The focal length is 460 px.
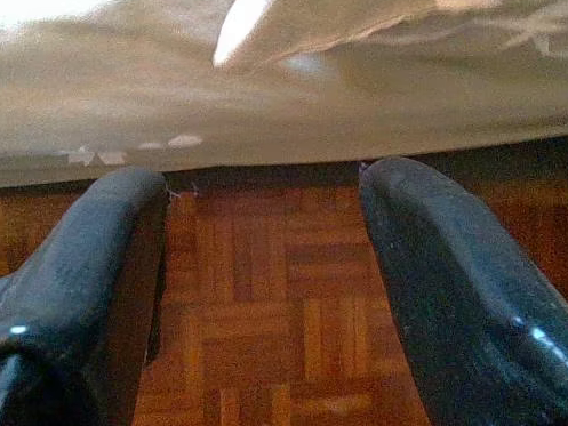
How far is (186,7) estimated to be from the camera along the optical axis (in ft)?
0.601

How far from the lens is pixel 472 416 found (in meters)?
0.063

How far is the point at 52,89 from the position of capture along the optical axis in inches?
8.00

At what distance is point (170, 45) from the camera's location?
191 millimetres

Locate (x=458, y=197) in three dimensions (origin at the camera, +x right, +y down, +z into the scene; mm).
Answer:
(27, -2, 73)

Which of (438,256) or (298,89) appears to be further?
(298,89)

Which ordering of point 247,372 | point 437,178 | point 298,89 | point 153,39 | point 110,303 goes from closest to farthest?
point 110,303 < point 437,178 < point 153,39 < point 298,89 < point 247,372

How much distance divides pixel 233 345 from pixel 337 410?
8.29 inches

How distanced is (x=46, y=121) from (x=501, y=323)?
0.224m

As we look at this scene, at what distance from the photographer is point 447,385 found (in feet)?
0.220

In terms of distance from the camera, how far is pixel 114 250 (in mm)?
62

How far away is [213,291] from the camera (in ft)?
2.342

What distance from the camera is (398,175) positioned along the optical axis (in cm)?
8.4

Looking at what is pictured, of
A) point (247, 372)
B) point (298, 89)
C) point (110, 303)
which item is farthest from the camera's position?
point (247, 372)

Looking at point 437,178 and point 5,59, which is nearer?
point 437,178

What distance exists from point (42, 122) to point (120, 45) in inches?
2.53

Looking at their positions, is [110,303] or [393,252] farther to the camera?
[393,252]

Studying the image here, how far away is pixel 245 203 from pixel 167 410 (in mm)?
372

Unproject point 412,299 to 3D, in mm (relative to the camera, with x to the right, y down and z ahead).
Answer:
(21, 14, 76)

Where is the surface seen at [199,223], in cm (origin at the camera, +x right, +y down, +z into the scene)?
(-12.8, 1.5, 68.9)

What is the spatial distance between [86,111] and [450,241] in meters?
0.199

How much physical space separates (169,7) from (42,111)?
83mm

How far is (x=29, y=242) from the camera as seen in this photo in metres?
0.660
